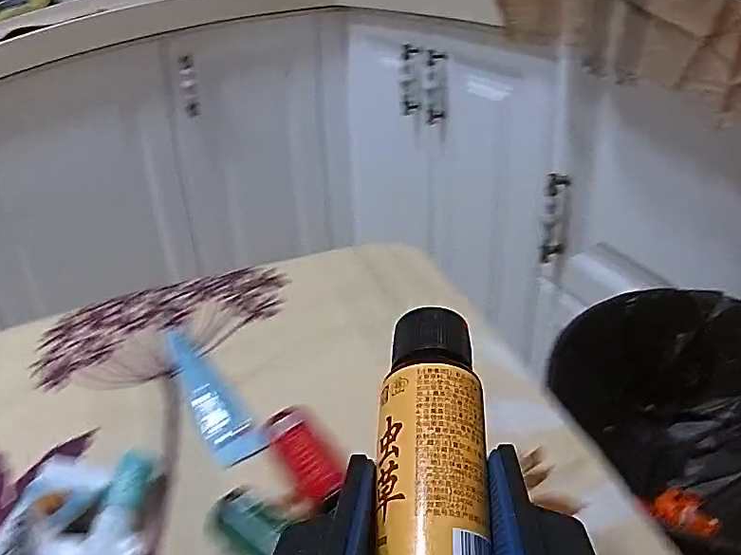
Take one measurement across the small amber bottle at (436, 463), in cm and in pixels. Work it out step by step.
True size ≈ 2.2 cm
Edge pixels: (375, 463), (485, 463)
Size in pixels = 485 − 375 = 110 px
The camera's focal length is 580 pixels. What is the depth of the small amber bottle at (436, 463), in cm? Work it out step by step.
Distance from the camera = focal length × true size ÷ size in pixels = 580 × 2.2 ÷ 110 = 11.6 cm
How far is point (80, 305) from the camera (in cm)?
101.7
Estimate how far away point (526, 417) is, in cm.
26.9
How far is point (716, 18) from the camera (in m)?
0.367
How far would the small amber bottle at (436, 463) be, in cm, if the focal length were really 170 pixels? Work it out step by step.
Distance from the camera = focal length × true size ÷ size in pixels = 170 × 2.2 ÷ 110 = 3.4 cm
